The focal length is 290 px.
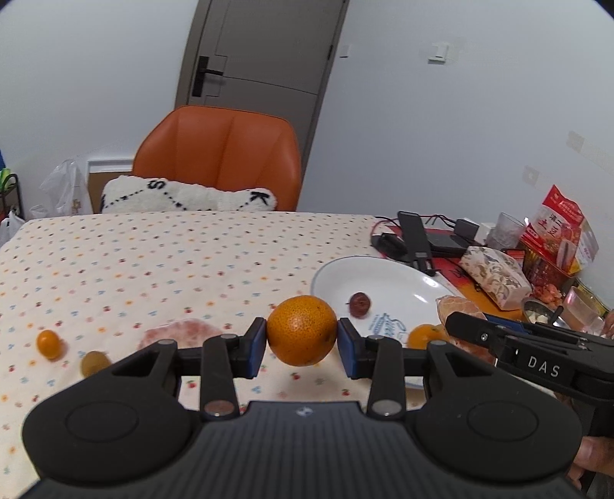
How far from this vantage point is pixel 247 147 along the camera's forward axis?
0.75m

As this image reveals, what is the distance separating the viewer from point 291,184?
2.342 feet

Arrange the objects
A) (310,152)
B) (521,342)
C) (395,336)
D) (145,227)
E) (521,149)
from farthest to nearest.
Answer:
(310,152)
(521,149)
(145,227)
(395,336)
(521,342)

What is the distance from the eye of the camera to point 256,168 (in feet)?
2.48

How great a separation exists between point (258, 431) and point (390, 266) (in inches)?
13.62

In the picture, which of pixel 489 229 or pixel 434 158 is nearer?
pixel 489 229

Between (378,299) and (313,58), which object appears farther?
(313,58)

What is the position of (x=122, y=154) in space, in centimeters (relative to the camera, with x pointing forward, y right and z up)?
(130.7, -103.3, 58.3)

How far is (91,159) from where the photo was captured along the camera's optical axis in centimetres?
121.8

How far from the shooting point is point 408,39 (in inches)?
38.77

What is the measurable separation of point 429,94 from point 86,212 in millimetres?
1760

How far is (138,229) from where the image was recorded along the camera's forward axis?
376 mm

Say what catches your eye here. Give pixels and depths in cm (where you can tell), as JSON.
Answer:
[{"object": "orange chair", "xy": [218, 157], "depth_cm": 76.7}, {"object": "kumquat", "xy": [49, 344]}, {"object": "white plate", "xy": [388, 275], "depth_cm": 37.0}, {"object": "red snack bag", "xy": [556, 230]}, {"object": "greenish small fruit", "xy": [94, 363], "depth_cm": 16.3}, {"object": "dark red date", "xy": [360, 304], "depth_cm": 30.8}]

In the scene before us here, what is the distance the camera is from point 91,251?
0.994 ft

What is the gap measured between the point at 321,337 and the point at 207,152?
29.62 inches

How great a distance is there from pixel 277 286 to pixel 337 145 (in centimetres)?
140.7

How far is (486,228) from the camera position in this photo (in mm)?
615

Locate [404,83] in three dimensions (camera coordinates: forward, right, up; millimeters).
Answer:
(1072, 457, 787)
